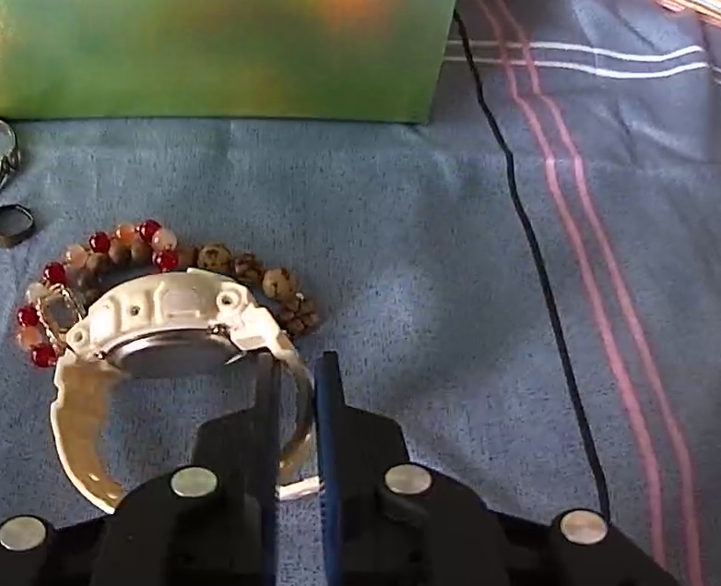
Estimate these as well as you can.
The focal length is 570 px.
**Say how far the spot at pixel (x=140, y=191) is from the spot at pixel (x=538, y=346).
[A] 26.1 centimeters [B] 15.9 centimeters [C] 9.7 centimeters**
[B] 15.9 centimeters

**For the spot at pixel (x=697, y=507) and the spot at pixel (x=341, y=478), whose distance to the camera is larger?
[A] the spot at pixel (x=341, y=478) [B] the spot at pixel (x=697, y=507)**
[B] the spot at pixel (x=697, y=507)

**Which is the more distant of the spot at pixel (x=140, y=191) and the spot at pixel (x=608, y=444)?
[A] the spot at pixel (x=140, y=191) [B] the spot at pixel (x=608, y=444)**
[A] the spot at pixel (x=140, y=191)

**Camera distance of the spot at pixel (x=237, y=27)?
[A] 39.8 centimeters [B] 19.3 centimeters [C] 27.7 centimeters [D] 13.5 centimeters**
[B] 19.3 centimeters

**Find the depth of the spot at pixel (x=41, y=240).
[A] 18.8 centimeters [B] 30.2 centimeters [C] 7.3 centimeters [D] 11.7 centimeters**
[A] 18.8 centimeters

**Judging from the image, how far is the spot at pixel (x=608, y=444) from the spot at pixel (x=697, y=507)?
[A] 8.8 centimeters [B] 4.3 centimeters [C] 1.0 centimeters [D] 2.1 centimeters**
[B] 4.3 centimeters

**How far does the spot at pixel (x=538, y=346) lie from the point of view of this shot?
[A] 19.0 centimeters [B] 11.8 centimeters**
[A] 19.0 centimeters

